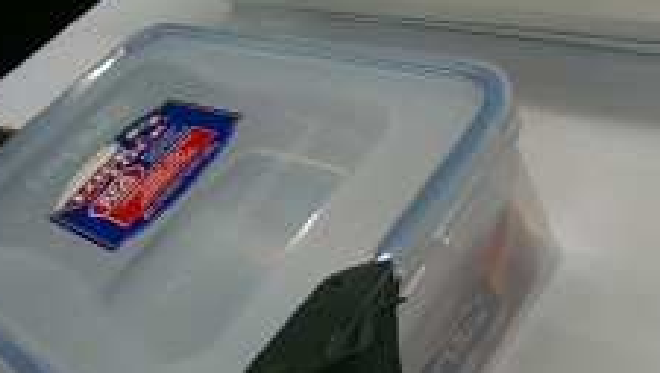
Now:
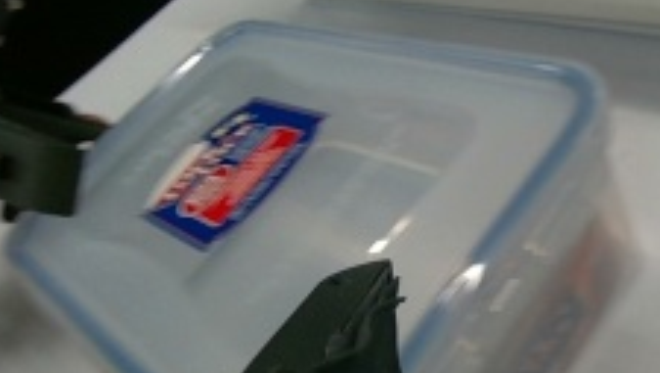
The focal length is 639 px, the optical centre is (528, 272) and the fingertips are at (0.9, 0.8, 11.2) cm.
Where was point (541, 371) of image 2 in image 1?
[458, 360]
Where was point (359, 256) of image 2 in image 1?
[271, 253]
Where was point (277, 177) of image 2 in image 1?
[189, 177]
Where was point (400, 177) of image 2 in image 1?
[311, 176]
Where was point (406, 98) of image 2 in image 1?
[319, 99]
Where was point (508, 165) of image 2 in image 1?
[418, 161]
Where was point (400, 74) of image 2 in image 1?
[314, 76]
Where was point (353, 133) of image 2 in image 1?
[266, 133]
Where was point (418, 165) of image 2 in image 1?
[327, 165]
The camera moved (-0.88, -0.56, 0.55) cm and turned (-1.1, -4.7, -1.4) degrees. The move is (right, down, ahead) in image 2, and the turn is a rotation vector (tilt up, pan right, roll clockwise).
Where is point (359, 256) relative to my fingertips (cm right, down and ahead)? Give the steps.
In image 1: (271, 253)
Lens distortion: small
Corrected for the turn = (271, 253) rotated by (1.1, 4.7, 1.4) degrees = (331, 236)
Parallax in x = 331 - 359 = -28 px
Pixels from centre = 331 - 528 = -197 px
Depth = (focal length * move right - pixels from centre * move ahead) / parallax = (639 * (-0.88) - (-197) * 0.55) / (-28) = (-562.32 - (-108.35)) / (-28) = -453.97 / (-28) = 16.2 cm
Right of the camera = (x - centre x) * depth / focal length = (359 - 528) * 16.2 / 639 = -4.3 cm
Down from the camera = (y - centre y) * depth / focal length = (256 - 272) * 16.2 / 639 = -0.4 cm
Offset = (right, down, depth) - fingertips = (-4.3, -0.4, 16.2) - (0.9, 0.8, 11.2) = (-5.2, -1.2, 5.0) cm
If I closed now, would that point be between the fingertips? no
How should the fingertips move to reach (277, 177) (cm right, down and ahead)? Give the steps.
In image 1: (189, 177)
Lens distortion: small, but the point shifts too little to triangulate reliably
Depth by eye ≈ 17.9 cm
Right of the camera = (x - centre x) * depth / focal length = (277 - 528) * 17.9 / 639 = -7.0 cm
Down from the camera = (y - centre y) * depth / focal length = (177 - 272) * 17.9 / 639 = -2.7 cm
Offset = (right, down, depth) - fingertips = (-7.0, -2.7, 17.9) - (0.9, 0.8, 11.2) = (-7.9, -3.5, 6.7) cm
If I closed now, would that point be between the fingertips? no
